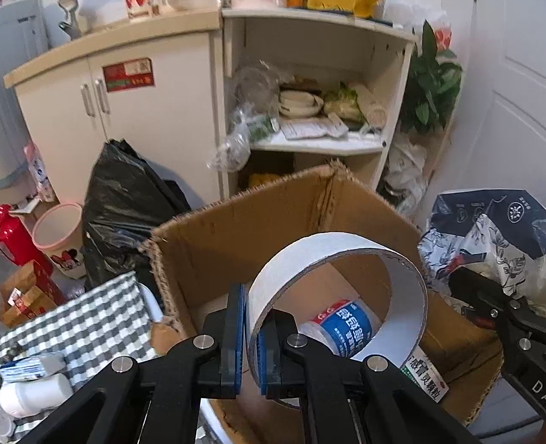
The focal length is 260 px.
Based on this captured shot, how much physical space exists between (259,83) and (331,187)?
0.524 m

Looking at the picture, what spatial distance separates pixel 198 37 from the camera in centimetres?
45.5

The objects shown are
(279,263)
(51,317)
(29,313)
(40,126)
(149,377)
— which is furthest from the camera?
(40,126)

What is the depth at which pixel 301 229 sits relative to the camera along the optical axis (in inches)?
13.16

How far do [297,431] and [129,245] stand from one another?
24.52 inches

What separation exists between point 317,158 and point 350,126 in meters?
0.376

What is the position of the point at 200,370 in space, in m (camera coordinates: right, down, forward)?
(-0.021, 0.044, 0.067)

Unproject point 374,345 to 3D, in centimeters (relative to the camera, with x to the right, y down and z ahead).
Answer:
(6.2, 7.2, 13.6)

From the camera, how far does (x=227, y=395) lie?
0.209 ft

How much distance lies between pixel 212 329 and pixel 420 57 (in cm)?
88.8

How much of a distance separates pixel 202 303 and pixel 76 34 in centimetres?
105.5

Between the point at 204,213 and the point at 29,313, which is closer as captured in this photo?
the point at 204,213

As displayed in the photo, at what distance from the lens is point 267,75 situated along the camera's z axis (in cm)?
65.6

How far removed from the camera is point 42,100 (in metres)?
0.493

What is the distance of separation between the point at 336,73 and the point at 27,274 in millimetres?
1273

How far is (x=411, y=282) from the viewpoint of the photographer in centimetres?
11.6

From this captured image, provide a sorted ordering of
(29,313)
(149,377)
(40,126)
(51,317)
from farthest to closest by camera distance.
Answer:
(40,126) → (29,313) → (51,317) → (149,377)

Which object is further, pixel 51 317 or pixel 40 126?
pixel 40 126

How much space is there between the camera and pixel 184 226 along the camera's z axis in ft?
0.724

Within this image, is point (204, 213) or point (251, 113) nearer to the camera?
point (204, 213)

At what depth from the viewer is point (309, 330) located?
24.9cm

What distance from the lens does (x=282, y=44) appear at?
79.5cm

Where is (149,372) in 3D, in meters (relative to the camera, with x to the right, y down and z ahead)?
(-0.035, 0.045, 0.062)
